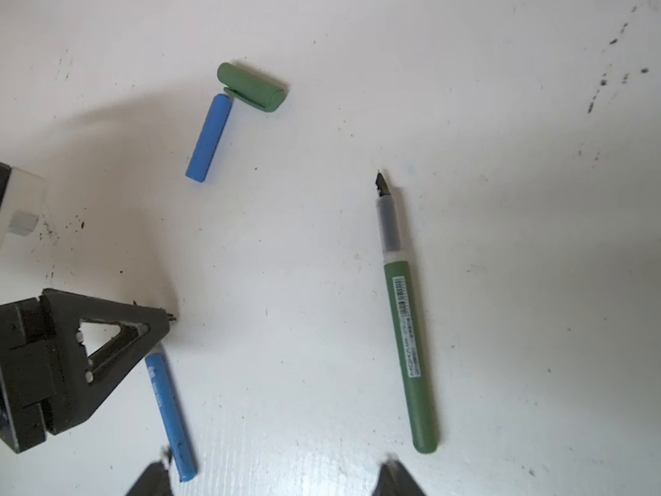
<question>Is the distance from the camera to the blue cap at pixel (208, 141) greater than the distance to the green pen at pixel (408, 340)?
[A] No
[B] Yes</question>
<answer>B</answer>
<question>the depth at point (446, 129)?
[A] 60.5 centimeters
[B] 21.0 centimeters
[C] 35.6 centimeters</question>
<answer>B</answer>
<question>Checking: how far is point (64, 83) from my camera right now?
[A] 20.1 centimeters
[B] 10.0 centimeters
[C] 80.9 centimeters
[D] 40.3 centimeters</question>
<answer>D</answer>
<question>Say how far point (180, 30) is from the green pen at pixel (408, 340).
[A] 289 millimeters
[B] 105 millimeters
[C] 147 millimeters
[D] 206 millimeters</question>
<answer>A</answer>
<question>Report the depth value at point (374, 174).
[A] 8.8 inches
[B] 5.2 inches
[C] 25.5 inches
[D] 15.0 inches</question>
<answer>A</answer>
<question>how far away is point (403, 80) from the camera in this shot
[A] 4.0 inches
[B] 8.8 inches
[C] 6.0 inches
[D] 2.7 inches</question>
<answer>B</answer>
